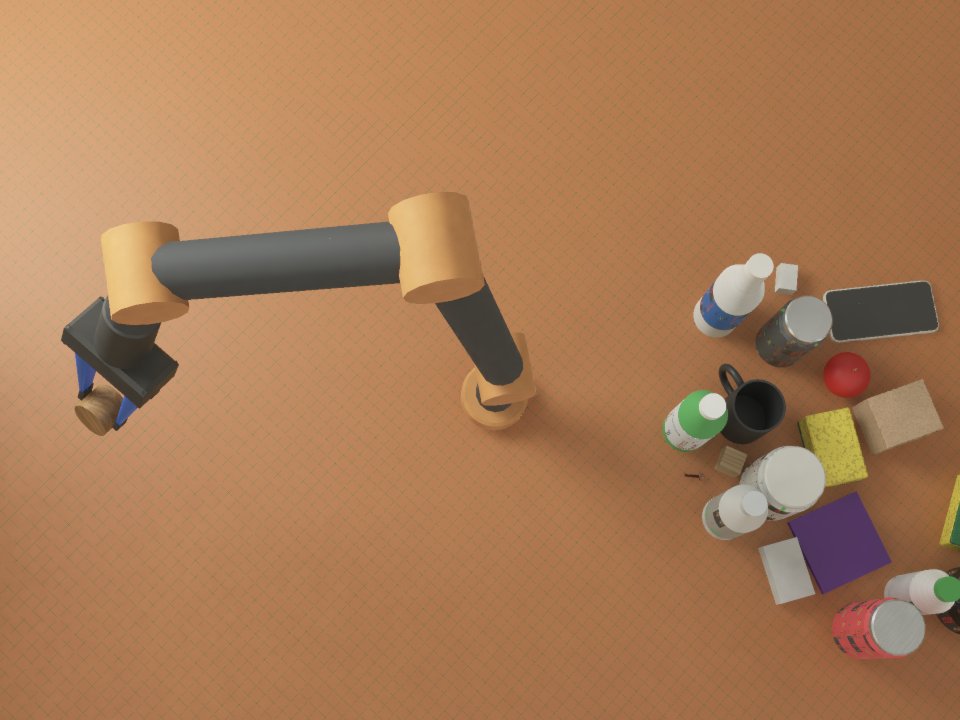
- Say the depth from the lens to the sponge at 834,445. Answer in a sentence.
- The depth is 1.73 meters.
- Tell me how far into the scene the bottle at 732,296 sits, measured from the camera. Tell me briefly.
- 1.65 meters, roughly.
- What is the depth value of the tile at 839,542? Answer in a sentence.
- The depth is 1.74 meters.
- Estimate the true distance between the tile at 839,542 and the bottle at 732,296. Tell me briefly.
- Somewhere around 0.36 meters.
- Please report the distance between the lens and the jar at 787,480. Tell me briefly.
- 1.64 meters.
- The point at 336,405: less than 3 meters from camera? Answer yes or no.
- Yes.
